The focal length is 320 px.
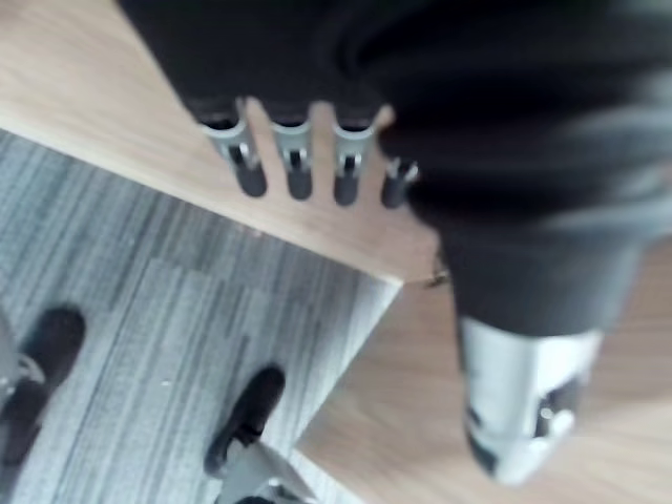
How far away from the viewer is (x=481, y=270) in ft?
0.133

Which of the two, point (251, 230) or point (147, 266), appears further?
point (251, 230)

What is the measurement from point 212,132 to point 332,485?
0.726 metres

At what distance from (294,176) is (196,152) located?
464 millimetres

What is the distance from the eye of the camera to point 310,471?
61.8 centimetres

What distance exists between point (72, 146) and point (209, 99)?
1.849 ft

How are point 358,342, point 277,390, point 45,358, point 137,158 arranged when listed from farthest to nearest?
point 358,342
point 277,390
point 137,158
point 45,358

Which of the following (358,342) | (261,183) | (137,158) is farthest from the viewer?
(358,342)

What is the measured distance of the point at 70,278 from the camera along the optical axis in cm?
47.3

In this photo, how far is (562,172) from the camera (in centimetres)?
3.9

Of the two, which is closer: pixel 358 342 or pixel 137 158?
pixel 137 158

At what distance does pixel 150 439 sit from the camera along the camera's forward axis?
0.492 meters

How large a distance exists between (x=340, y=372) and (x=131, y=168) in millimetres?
540

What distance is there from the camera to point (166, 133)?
0.516 meters

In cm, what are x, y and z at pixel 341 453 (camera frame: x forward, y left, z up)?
(52.8, 0.5, -32.2)

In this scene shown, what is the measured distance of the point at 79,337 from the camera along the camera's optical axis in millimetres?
462

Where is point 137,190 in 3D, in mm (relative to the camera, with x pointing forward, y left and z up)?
(538, 350, 116)

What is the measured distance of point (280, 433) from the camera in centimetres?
59.8

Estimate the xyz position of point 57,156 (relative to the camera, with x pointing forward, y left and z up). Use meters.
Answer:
(0.487, 0.442, 0.157)

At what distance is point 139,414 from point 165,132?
0.445 m

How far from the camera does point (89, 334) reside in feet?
1.553

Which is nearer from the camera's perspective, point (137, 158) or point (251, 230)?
point (137, 158)

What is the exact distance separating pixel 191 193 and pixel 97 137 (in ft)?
0.479
